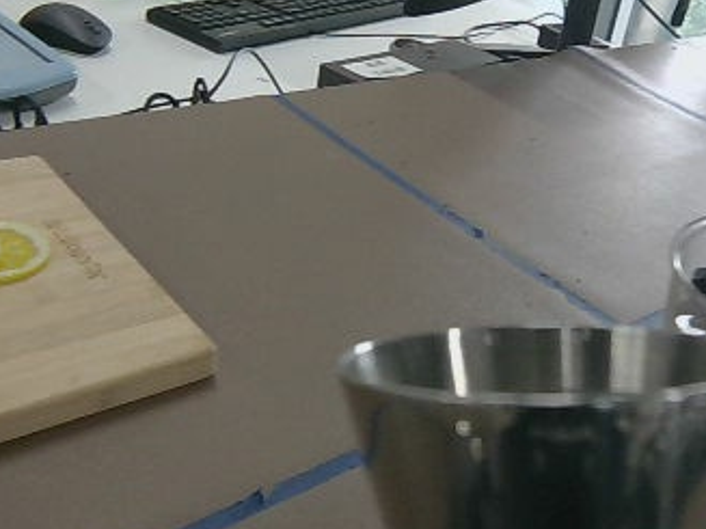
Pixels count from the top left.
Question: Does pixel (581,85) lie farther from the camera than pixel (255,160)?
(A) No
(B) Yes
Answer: B

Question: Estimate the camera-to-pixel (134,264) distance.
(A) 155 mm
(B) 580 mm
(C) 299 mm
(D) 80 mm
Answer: B

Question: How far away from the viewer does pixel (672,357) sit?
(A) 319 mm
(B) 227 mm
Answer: B

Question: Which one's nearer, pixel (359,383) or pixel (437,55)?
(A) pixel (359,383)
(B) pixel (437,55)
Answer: A

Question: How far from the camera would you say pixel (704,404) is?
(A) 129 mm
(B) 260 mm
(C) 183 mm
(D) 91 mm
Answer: C

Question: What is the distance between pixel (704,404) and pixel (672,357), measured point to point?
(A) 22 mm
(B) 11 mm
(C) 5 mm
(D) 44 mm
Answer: D

